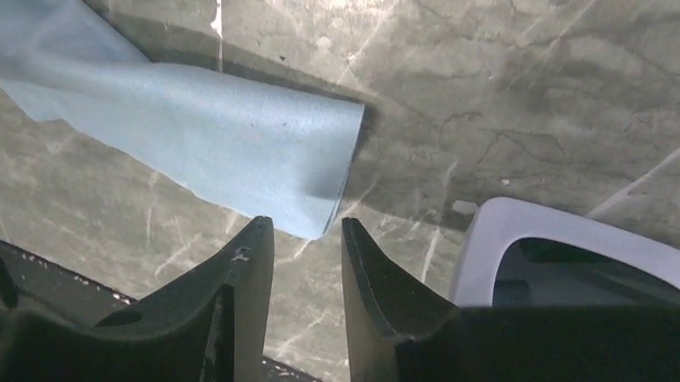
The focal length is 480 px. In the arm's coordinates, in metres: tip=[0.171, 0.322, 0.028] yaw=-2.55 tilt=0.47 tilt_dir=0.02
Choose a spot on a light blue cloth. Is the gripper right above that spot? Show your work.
Light blue cloth: pixel (250, 141)
Going straight down, the gripper lands at: (322, 196)
Gap right in the picture ~ -0.022 m
Gap up in the picture ~ 0.019 m
Picture right, in the arm's axes = (cos(yaw), sin(yaw)) = (cos(-2.55), sin(-2.55)) = (-0.830, -0.558)
Picture up, in the arm's axes = (-sin(yaw), cos(yaw)) = (0.558, -0.830)
Move = gap right * picture right + gap up * picture up = -0.022 * (-0.830, -0.558) + 0.019 * (0.558, -0.830) = (0.029, -0.003) m
Goal = tip + move = (0.171, 0.322) + (0.029, -0.003) = (0.200, 0.319) m
Distance to move = sqrt(0.029**2 + (-0.003)**2) = 0.029 m
Lined up (within 0.02 m)? 0.029 >= 0.02, so no
